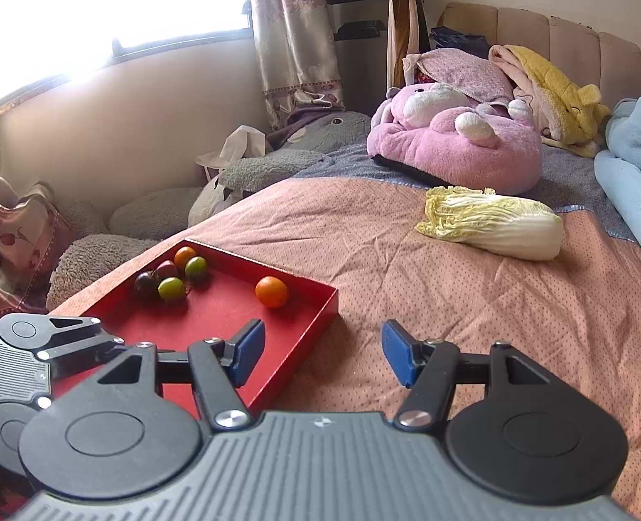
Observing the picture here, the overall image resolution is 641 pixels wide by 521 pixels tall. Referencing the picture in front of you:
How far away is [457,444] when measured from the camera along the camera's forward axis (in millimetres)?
47

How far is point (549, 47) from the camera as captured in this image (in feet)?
3.214

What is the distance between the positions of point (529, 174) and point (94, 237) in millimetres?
1083

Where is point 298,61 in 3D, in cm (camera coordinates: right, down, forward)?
(-11.0, -94.7, 126.4)

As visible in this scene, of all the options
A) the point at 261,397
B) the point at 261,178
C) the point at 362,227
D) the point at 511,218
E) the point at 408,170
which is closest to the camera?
the point at 261,397

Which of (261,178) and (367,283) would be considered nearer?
(367,283)

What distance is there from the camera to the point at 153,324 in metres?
0.312

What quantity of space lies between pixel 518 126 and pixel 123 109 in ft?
4.233

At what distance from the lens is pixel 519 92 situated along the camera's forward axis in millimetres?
822

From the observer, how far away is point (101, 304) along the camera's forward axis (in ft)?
0.981

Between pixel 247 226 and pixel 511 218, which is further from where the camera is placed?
pixel 247 226

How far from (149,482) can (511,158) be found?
21.08 inches

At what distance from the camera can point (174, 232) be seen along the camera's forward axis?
1.012 meters

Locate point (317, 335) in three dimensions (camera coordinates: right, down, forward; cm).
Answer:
(-0.3, 6.9, 28.3)

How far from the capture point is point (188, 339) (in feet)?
0.973

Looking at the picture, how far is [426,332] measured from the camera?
0.287m

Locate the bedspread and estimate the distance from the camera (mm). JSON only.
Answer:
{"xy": [449, 292], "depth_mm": 317}

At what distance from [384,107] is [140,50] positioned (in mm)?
1034
